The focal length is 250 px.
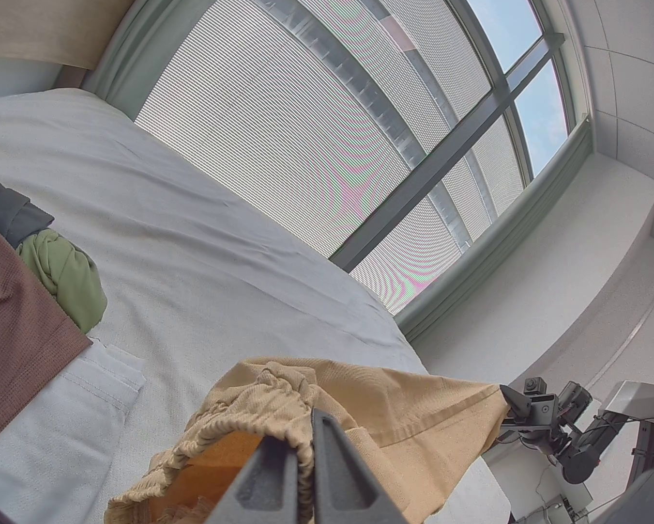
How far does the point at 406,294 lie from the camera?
191.9 centimetres

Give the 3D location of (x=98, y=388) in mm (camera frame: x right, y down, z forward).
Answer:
(-195, 107, 146)

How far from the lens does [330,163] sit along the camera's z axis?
1300 mm

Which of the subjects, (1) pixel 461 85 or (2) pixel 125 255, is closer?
(2) pixel 125 255

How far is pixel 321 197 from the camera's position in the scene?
4.570 feet

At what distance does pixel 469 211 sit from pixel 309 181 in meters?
1.195

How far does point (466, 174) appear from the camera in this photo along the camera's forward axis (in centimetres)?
154.1

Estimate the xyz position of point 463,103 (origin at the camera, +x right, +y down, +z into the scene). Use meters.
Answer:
(0.880, -1.009, 1.371)

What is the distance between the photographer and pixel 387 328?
1236 mm

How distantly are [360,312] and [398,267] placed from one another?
2.552 ft

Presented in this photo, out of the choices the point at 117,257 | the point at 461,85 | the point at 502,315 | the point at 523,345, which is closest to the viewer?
the point at 117,257

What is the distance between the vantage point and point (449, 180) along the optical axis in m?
1.514

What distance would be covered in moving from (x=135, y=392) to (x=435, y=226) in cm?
179.5

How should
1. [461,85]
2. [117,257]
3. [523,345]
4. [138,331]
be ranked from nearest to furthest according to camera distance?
[138,331]
[117,257]
[461,85]
[523,345]

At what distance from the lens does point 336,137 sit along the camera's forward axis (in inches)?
48.66

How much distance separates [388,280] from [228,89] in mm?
1499

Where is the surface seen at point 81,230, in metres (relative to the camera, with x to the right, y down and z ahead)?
(-0.352, -0.055, 0.261)

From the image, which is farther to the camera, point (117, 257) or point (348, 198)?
point (348, 198)

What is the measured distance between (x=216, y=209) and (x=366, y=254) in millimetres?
1046

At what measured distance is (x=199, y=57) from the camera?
803 millimetres

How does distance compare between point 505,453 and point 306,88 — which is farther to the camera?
point 505,453

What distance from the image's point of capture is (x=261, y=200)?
126.4 centimetres

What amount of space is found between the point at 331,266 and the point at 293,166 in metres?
0.562
